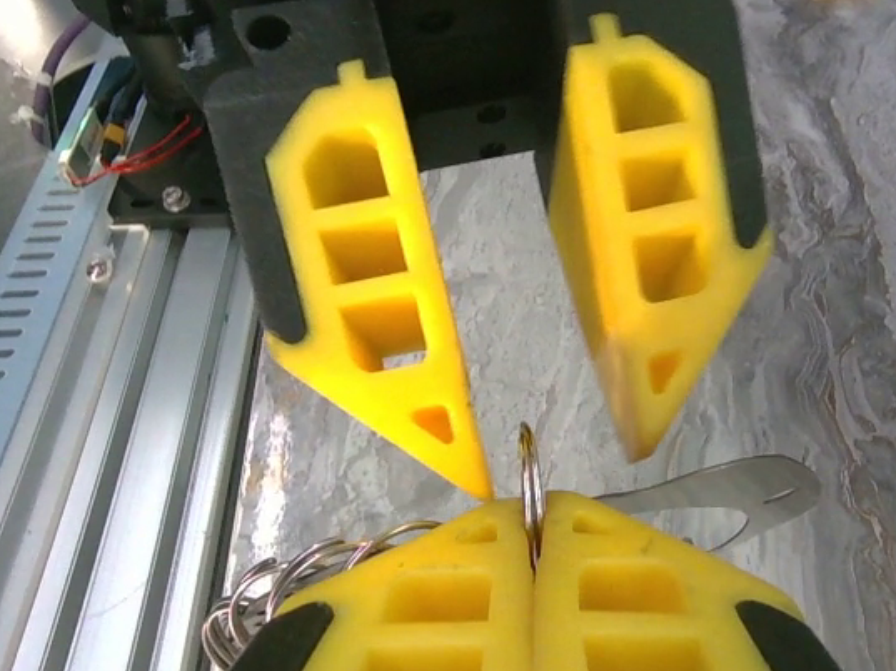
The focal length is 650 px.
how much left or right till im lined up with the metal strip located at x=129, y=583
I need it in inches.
For the metal strip located at x=129, y=583: 5.9 inches left.
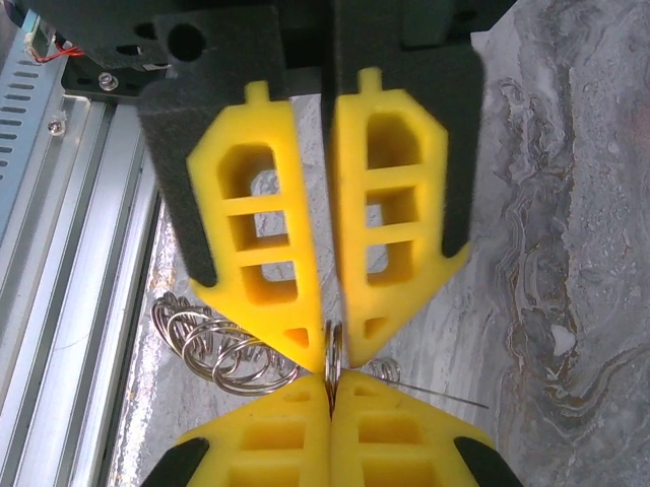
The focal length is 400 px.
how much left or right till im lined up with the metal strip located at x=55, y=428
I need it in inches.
For the metal strip located at x=55, y=428: 6.4 inches left.
